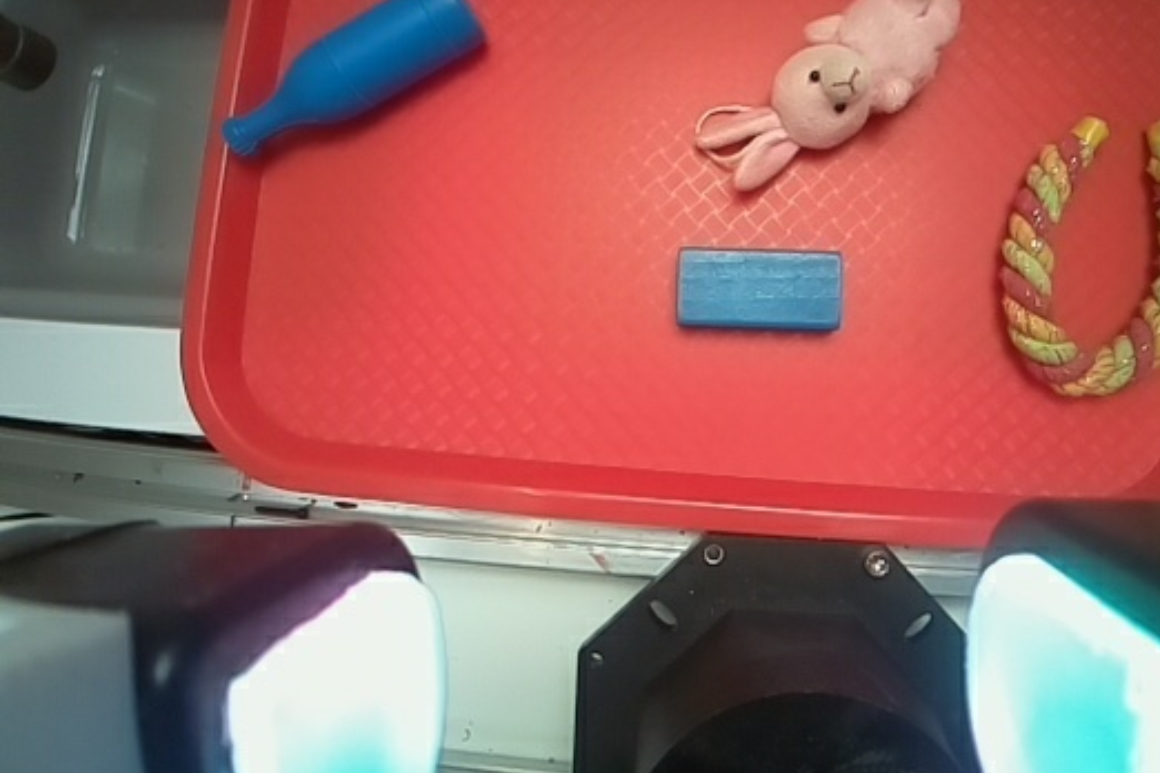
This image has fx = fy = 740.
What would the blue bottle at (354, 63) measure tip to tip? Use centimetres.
11.4 cm.
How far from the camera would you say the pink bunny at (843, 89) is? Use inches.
10.4 in.
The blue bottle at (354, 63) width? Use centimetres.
3.1 cm.
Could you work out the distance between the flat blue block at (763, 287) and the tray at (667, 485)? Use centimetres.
8.5 cm.
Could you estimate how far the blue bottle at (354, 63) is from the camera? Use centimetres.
27.8 cm.
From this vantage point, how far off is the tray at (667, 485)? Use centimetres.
28.6 cm.
